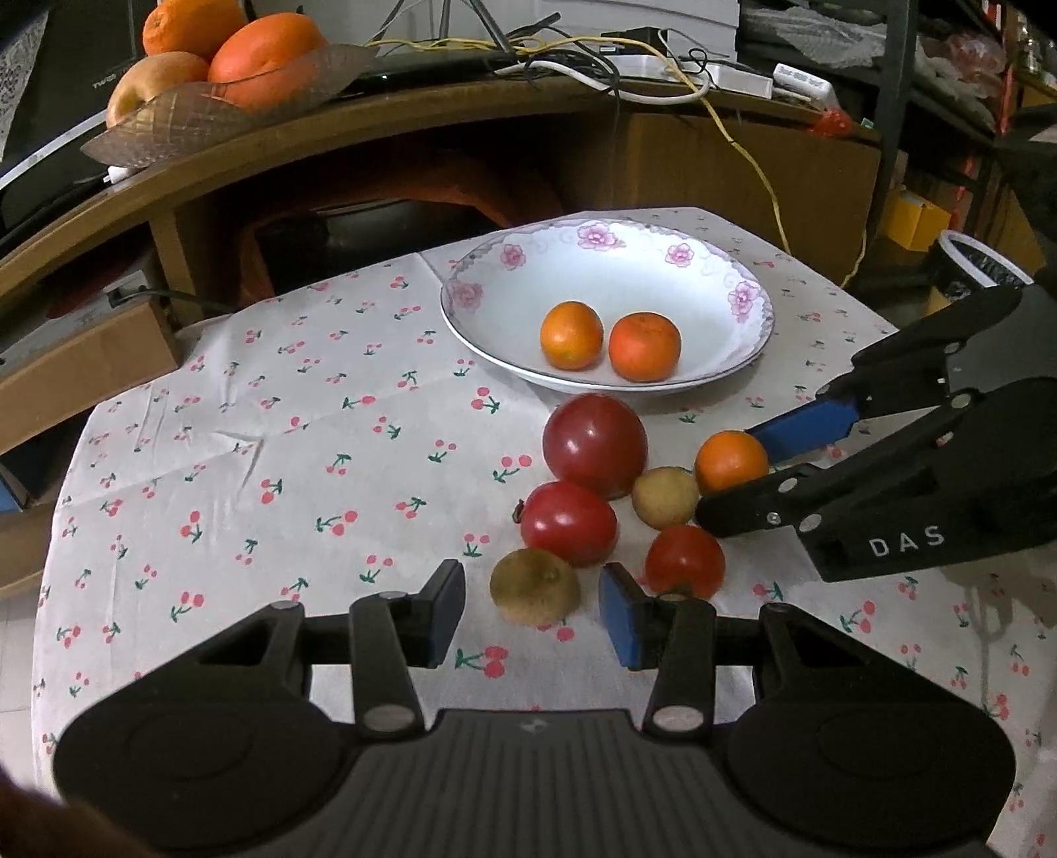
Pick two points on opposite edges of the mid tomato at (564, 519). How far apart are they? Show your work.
True size ≈ 3.7 cm
Endpoints: (524, 502), (616, 543)
Size in the image = √((616 − 524)² + (543 − 502)²) = 101 px
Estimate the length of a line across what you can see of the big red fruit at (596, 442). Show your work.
True size ≈ 4.3 cm
Endpoints: (547, 421), (646, 465)
Size in the image = √((646 − 547)² + (465 − 421)²) = 108 px
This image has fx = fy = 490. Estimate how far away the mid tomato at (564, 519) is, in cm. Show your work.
Distance from the camera = focal length × true size ÷ size in the image = 490 × 3.7 ÷ 101 = 18.0 cm
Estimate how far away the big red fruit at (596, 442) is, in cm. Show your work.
Distance from the camera = focal length × true size ÷ size in the image = 490 × 4.3 ÷ 108 = 19.5 cm
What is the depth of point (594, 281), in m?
0.305
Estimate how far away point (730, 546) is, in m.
0.183
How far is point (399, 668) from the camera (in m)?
0.072
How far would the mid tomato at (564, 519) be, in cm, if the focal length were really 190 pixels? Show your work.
Distance from the camera = focal length × true size ÷ size in the image = 190 × 3.7 ÷ 101 = 7.0 cm
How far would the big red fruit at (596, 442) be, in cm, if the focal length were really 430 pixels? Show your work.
Distance from the camera = focal length × true size ÷ size in the image = 430 × 4.3 ÷ 108 = 17.1 cm
